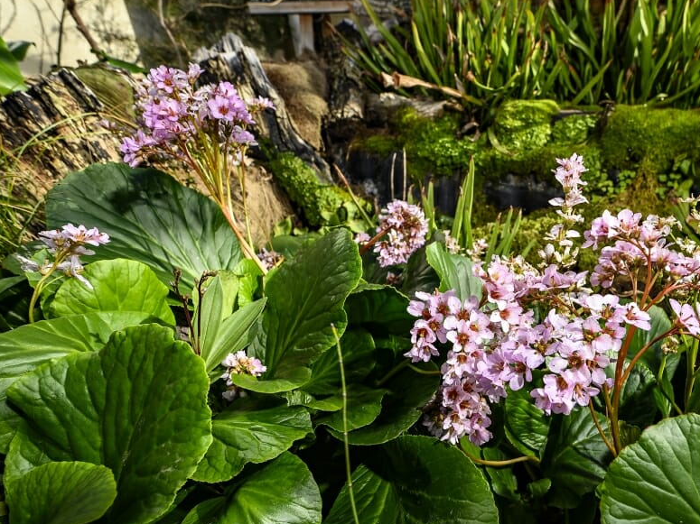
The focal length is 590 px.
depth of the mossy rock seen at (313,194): 109 cm
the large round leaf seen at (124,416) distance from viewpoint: 44 cm
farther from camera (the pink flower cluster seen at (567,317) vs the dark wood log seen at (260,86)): the dark wood log
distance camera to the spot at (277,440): 46 cm
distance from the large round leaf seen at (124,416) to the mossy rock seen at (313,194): 70 cm
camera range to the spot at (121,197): 63 cm
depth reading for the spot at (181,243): 65 cm
